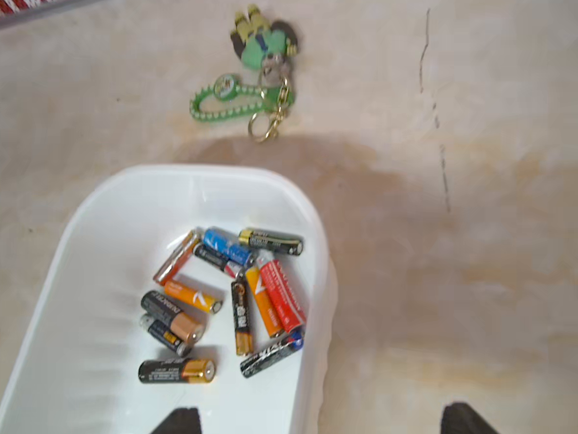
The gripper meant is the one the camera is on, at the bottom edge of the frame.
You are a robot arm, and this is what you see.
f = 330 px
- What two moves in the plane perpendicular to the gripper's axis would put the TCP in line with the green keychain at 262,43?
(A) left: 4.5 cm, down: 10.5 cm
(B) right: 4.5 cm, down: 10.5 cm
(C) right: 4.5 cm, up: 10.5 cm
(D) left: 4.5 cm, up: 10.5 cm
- D
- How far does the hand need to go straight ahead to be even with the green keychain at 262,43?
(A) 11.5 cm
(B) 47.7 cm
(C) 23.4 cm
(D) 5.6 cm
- C
